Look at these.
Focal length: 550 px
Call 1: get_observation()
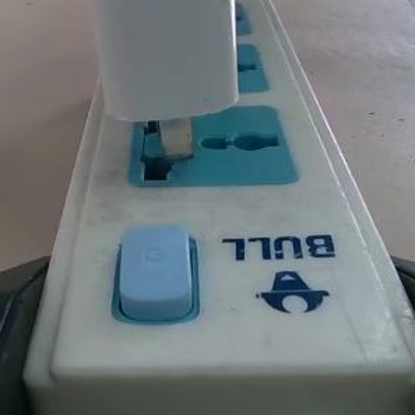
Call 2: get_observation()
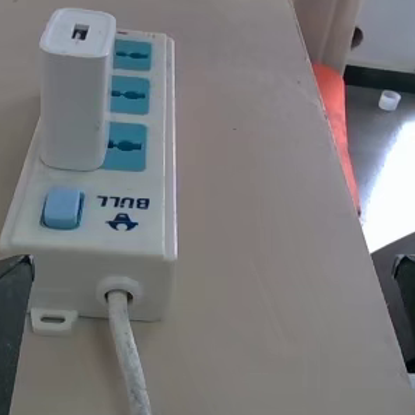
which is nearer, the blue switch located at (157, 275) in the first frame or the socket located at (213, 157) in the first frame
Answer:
the blue switch
